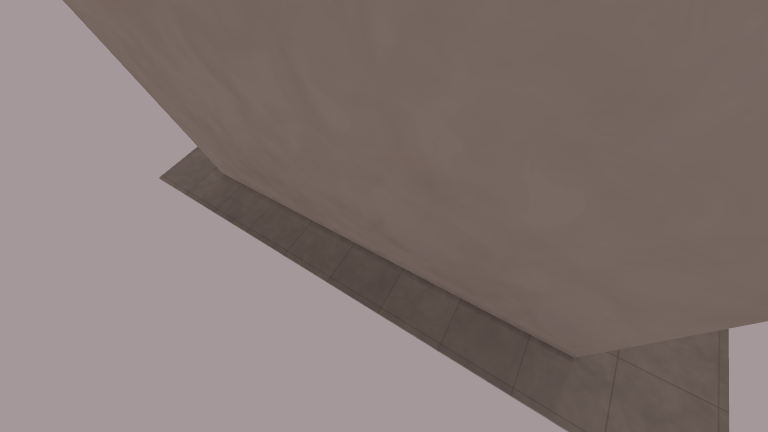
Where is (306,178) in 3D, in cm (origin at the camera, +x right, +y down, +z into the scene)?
(-57.9, -28.0, 201.1)

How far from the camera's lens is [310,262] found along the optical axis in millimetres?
2574

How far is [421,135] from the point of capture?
1.038 metres

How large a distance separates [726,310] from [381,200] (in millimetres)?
1442

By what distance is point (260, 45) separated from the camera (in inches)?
44.57

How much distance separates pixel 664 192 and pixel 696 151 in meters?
0.141

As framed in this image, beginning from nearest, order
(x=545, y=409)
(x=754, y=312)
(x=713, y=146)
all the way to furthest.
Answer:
(x=713, y=146) → (x=754, y=312) → (x=545, y=409)

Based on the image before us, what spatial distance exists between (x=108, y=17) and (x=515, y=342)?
351.6 cm

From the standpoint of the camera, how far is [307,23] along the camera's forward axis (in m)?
0.917

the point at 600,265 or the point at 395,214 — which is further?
the point at 395,214

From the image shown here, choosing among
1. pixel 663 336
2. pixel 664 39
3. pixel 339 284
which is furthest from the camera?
pixel 339 284

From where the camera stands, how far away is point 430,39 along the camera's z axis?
0.739m

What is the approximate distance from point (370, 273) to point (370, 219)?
2.276 ft

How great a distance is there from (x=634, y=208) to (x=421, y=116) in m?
0.717

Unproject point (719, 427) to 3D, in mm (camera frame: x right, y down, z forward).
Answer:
(2068, 1303, 1659)

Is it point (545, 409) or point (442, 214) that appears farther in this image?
point (545, 409)

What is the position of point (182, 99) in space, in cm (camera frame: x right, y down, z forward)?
(-158.4, -91.6, 211.6)

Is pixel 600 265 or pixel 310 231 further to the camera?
pixel 310 231

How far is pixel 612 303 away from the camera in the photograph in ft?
3.977

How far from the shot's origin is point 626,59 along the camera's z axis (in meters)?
0.558

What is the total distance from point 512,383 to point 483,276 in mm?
866

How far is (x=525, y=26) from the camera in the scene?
0.605 m

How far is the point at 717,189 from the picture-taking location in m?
0.651
